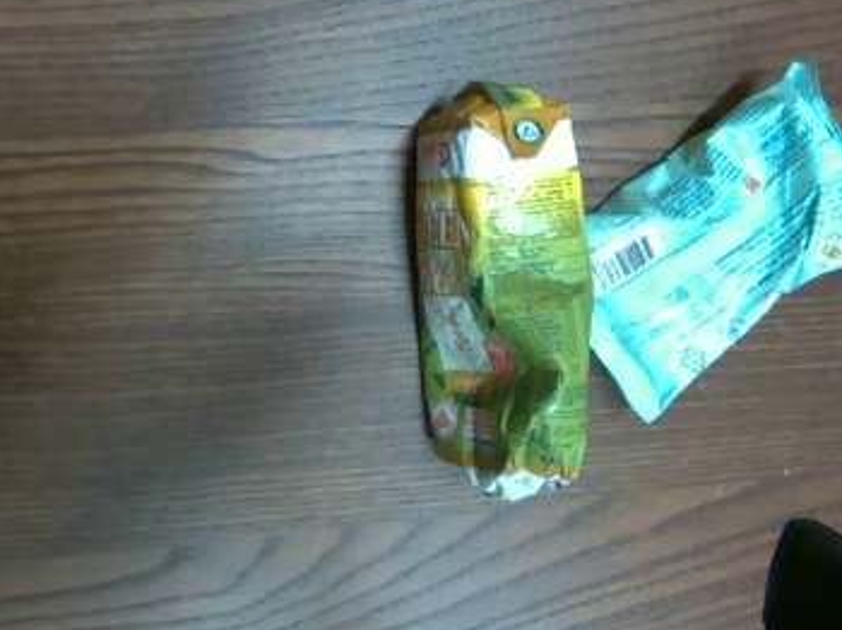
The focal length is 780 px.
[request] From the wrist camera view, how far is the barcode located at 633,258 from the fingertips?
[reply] ~23.1cm
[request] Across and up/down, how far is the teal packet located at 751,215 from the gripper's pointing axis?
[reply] Right 15.4cm, then down 3.3cm
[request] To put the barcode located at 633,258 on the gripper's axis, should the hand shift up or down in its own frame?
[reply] Down
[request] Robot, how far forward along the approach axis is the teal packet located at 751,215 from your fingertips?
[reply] ~20.7cm
